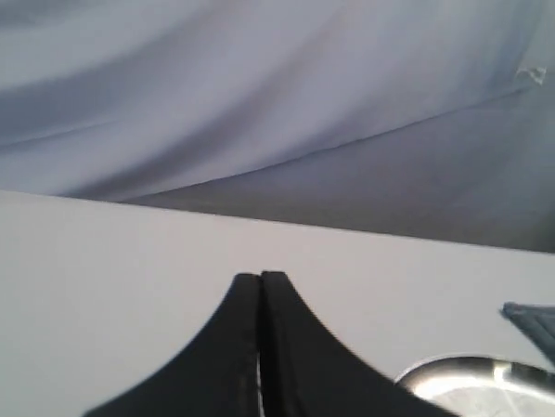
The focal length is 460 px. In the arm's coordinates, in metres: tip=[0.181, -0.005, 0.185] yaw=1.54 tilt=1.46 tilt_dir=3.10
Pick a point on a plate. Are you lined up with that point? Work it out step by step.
Plate: pixel (482, 394)
Where the gripper would land if it went straight down: below the picture
Error right in the picture ≈ 0.227 m
Error up in the picture ≈ 0.197 m
Picture right, in the arm's axes = (cos(yaw), sin(yaw)) = (cos(1.54), sin(1.54)) = (0.031, 1.000)
Picture up, in the arm's axes = (-sin(yaw), cos(yaw)) = (-1.000, 0.031)
Move = error right × picture right + error up × picture up = 0.227 × (0.031, 1.000) + 0.197 × (-1.000, 0.031) = (-0.190, 0.233) m
Target = tip + move = (0.181, -0.005) + (-0.190, 0.233) = (-0.009, 0.228) m
Length of the move = √((-0.190)² + 0.233²) = 0.301 m
Lined up (within 0.02 m)? 0.301 ≥ 0.02, so no
